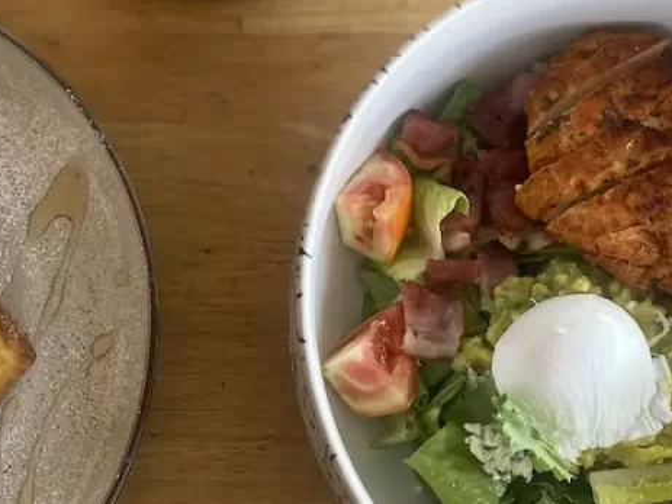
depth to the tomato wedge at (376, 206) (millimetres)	643
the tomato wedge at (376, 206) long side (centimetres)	4.0
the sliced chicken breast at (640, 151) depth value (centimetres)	63.7
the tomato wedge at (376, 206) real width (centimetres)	2.7
